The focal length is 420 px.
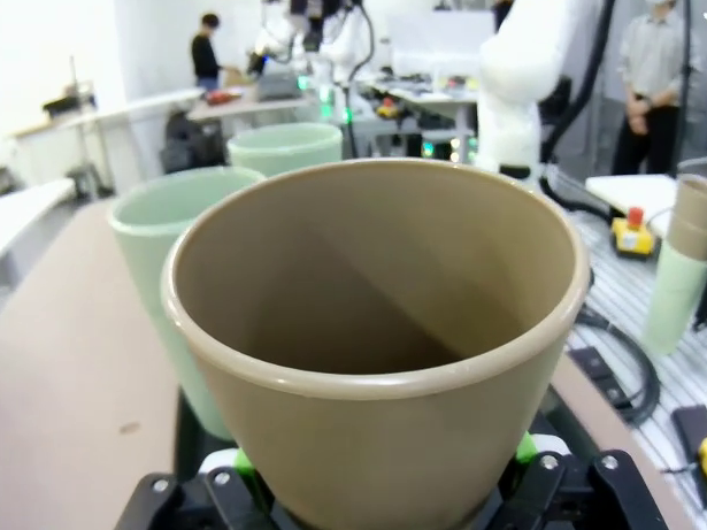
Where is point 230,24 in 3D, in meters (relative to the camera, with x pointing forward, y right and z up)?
(3.662, -1.252, 2.458)

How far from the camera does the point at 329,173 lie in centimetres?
11.3

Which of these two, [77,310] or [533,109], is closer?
[77,310]

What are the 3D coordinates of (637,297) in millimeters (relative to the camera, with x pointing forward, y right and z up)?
(614, 498, -55)

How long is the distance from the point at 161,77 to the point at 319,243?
4.501m

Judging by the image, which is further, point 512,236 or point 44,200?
point 44,200

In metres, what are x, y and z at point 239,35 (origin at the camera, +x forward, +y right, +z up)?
(3.728, -1.160, 2.354)

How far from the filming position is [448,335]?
133mm

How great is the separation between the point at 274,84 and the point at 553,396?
195.9 cm

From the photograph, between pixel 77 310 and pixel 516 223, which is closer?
pixel 516 223

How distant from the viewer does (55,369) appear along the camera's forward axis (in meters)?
0.311

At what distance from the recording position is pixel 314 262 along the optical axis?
12.1 centimetres

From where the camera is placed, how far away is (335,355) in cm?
13.9

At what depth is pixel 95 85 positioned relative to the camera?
2.890 meters

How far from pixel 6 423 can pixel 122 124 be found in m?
3.527

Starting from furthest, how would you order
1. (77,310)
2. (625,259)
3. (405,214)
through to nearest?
(625,259)
(77,310)
(405,214)

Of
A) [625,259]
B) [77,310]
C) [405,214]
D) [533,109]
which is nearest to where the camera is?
[405,214]

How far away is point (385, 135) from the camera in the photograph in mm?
2164

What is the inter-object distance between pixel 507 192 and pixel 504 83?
0.568 m

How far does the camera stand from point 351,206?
0.385 feet

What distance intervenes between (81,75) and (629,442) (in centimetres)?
429.8

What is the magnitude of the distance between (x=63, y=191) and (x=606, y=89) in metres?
3.927

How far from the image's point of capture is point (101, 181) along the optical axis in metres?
3.264
